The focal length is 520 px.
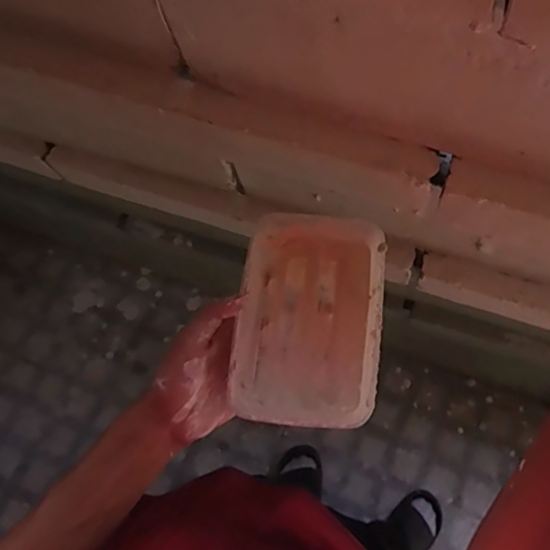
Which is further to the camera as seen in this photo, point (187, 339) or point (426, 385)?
point (426, 385)

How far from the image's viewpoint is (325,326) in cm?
46.6

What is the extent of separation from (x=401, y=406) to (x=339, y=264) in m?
1.135

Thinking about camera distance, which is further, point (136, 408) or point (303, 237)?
point (303, 237)

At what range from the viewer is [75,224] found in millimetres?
1558

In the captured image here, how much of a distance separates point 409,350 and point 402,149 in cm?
109.9

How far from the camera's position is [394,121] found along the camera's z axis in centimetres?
47.7

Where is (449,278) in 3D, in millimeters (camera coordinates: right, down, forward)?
(255, 6, 738)

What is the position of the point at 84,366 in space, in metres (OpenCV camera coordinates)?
(-0.512, 0.246, 1.582)

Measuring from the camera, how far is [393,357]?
1532 mm

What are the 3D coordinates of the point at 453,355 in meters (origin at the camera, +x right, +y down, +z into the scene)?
(0.513, 0.230, 1.460)

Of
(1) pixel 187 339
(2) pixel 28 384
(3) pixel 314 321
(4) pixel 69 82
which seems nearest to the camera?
(1) pixel 187 339

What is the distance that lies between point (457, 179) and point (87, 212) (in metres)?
1.202

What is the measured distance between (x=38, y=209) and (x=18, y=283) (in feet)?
1.237

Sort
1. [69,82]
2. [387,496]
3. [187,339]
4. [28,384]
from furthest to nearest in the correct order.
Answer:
1. [28,384]
2. [387,496]
3. [69,82]
4. [187,339]

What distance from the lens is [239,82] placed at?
1.696 ft

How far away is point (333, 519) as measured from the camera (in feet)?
1.760

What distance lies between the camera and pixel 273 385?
1.525 feet

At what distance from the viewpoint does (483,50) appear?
0.351m

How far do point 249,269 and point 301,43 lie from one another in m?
0.193

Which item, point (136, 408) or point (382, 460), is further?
point (382, 460)

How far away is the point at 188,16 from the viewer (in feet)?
1.529

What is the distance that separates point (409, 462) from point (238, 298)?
118.5cm
